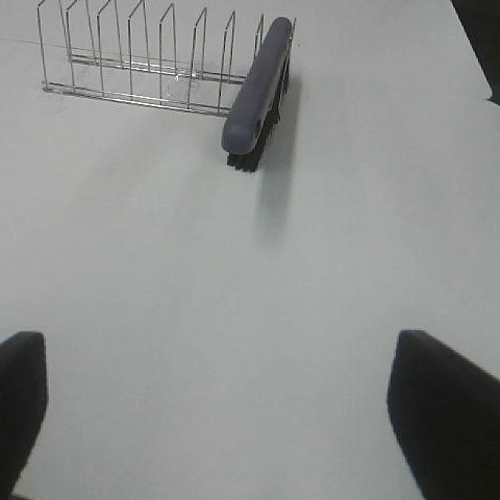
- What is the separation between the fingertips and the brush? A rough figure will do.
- approx. 38 centimeters
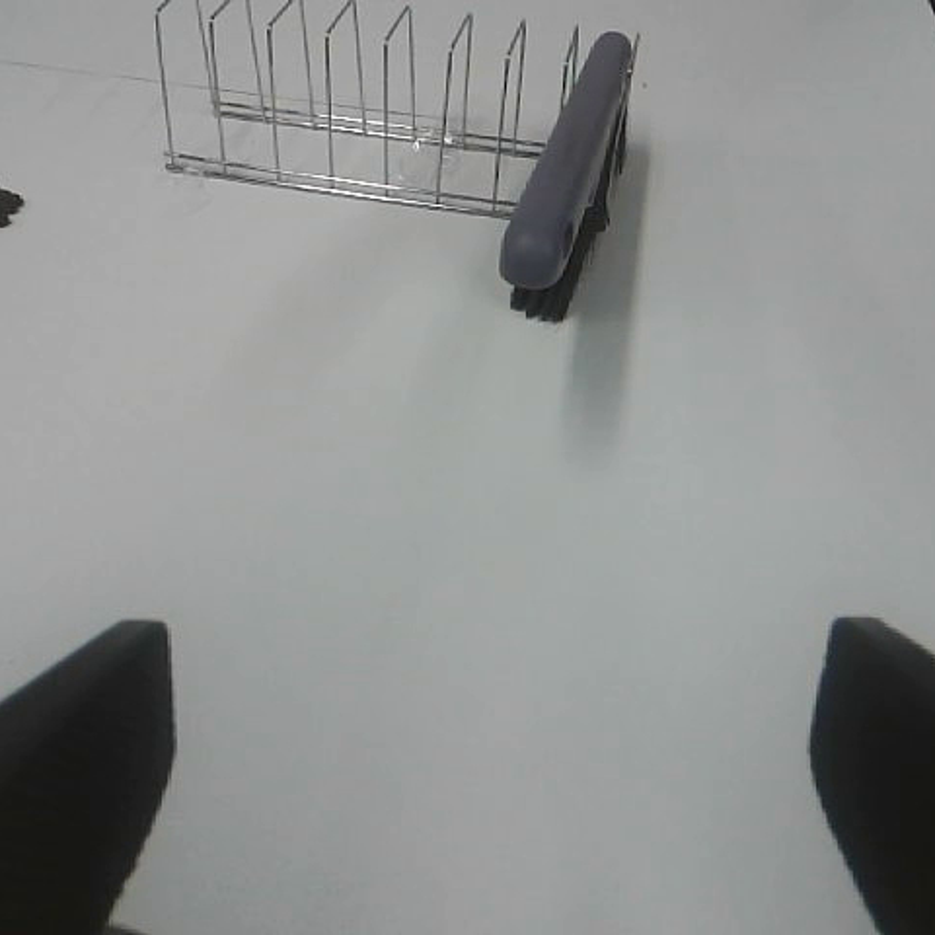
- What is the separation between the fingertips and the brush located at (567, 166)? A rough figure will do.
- approx. 37 centimeters
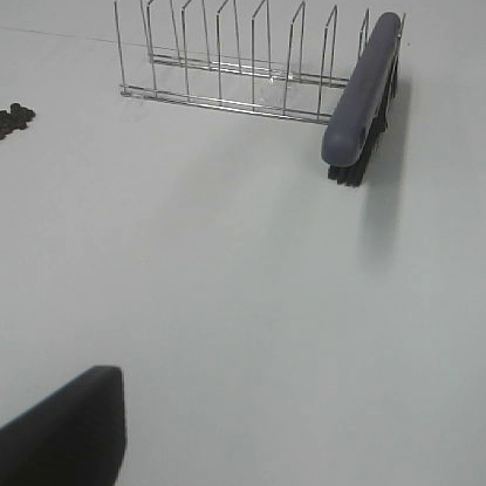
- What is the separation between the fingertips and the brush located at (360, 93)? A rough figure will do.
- approx. 37 centimeters
